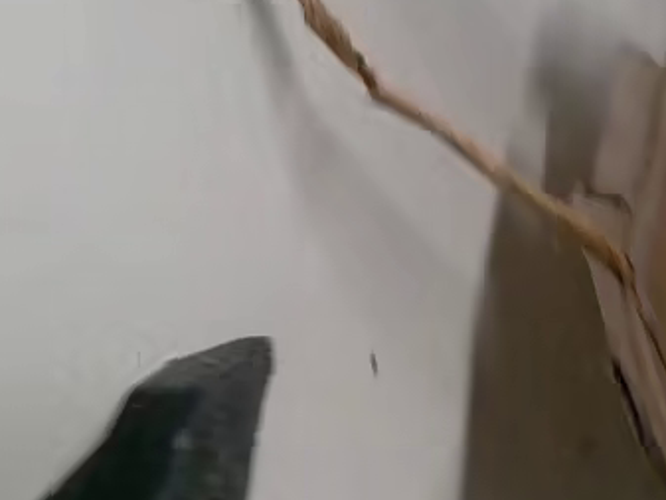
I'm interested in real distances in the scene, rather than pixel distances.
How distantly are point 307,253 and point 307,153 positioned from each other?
22 millimetres

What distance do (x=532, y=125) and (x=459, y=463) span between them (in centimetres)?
9.3

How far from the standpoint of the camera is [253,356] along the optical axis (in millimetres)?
94

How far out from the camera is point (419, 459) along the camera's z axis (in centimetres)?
13.4

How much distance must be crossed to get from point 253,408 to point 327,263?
5.6 cm

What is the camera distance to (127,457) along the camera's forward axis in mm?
70

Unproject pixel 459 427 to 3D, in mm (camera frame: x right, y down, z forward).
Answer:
(24, 33, 143)

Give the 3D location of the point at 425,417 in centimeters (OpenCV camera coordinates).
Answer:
(1.7, 3.0, 14.0)

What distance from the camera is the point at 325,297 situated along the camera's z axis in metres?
0.139

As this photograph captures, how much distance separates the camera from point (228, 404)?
8.2 cm

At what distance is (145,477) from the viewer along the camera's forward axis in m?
0.067

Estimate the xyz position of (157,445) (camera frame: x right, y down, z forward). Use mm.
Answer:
(-16, 17, 71)

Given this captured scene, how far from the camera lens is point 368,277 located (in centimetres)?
14.7

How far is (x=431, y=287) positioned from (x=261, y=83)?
51 millimetres

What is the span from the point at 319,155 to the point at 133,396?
83 millimetres

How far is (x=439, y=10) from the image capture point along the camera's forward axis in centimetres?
18.6

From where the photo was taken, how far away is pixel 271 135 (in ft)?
0.489
